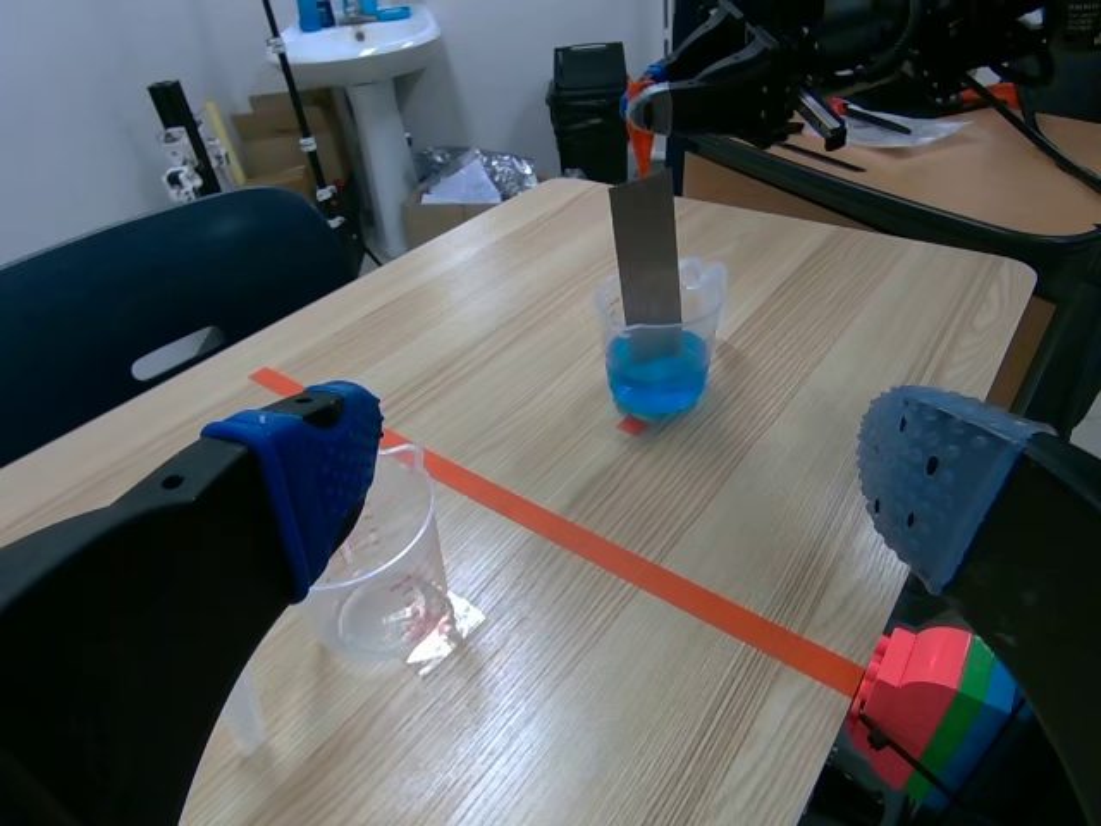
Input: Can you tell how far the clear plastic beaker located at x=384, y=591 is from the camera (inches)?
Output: 12.4
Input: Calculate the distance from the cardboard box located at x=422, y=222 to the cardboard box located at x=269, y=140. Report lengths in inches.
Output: 23.8
